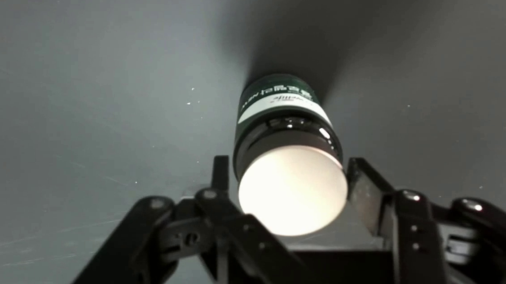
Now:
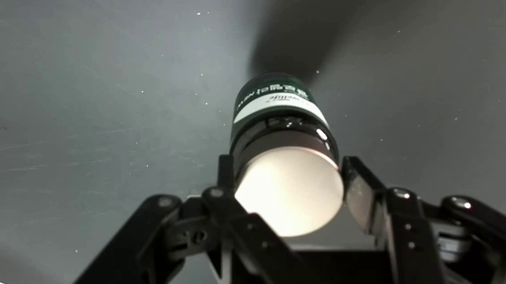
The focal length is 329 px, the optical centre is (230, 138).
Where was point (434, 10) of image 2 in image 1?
[446, 82]
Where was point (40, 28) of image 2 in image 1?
[23, 129]
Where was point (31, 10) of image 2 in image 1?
[11, 113]
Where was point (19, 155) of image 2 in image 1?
[13, 250]
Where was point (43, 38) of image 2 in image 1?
[27, 138]
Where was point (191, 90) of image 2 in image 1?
[188, 177]
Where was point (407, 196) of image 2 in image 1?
on the gripper
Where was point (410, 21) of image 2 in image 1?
[421, 95]
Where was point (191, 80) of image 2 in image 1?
[188, 168]
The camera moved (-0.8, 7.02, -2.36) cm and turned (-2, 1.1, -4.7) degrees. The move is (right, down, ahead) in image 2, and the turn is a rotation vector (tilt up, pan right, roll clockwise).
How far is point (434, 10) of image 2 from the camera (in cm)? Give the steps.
Same point in image 1: (446, 82)
Lens distortion: small
Without the rotation = (446, 82) rotated by (2, -1.1, 4.7) degrees = (443, 88)
Disparity in y = 88 - 10 = 78 px
Pixels from centre = 88 - 138 = -50 px
Depth = (focal length · move down - pixels from centre · move ahead) / disparity = (329 · 7.02 - (-50) · (-2.36)) / 78 = (2309.58 - 118) / 78 = 2191.58 / 78 = 28.1 cm
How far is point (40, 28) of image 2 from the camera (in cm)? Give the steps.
Same point in image 1: (23, 129)
Lens distortion: small
Without the rotation = (23, 129) rotated by (2, -1.1, 4.7) degrees = (15, 100)
Disparity in y = 100 - 28 = 72 px
Pixels from centre = 100 - 138 = -38 px
Depth = (focal length · move down - pixels from centre · move ahead) / disparity = (329 · 7.02 - (-38) · (-2.36)) / 72 = (2309.58 - 89.68) / 72 = 2219.9 / 72 = 30.8 cm
